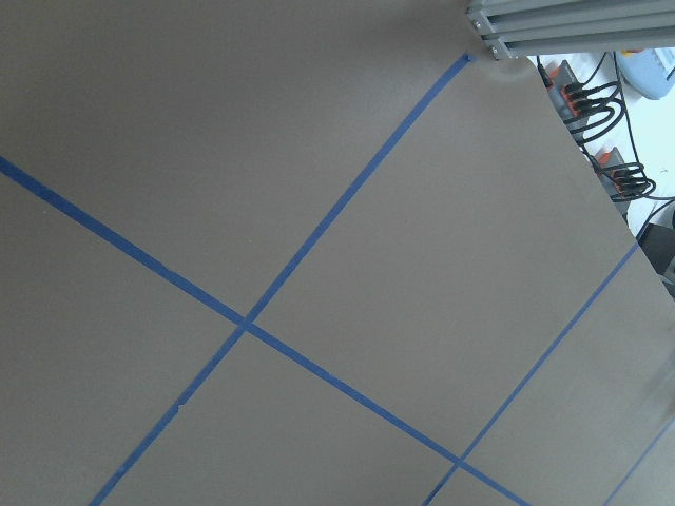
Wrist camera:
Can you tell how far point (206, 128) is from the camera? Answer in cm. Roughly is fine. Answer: 41 cm
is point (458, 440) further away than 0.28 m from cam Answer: yes
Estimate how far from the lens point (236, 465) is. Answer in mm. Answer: 529 mm
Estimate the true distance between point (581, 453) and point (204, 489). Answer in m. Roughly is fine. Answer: 0.61 m
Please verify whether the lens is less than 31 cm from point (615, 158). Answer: no
